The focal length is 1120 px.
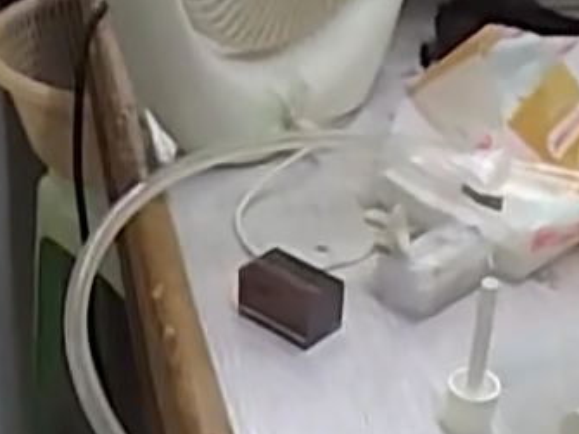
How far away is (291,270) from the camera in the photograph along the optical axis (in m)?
0.468

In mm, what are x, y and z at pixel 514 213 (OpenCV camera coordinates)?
(97, -1, 486)

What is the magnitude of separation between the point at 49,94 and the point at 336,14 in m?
0.463

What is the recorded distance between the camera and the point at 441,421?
0.416 meters

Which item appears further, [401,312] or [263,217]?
[263,217]

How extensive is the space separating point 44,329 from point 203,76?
0.766 m

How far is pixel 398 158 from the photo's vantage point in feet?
1.736

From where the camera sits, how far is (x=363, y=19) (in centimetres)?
62.5

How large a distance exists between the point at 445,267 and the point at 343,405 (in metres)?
0.075

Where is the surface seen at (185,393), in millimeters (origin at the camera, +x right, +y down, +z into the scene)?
(-39, 66, 414)

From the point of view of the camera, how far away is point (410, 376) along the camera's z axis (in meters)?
0.444

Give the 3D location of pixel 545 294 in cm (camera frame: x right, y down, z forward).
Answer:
(11.2, 3.4, 49.1)

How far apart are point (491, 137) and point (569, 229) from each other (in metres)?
0.057

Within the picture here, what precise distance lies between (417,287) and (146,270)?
0.115m

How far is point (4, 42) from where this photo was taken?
42.74 inches

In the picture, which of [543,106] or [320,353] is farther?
[543,106]

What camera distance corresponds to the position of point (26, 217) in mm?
1221

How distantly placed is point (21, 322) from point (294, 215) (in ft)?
2.819

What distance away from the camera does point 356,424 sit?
1.403 ft

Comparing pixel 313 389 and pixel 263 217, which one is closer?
pixel 313 389

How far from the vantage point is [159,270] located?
0.470m
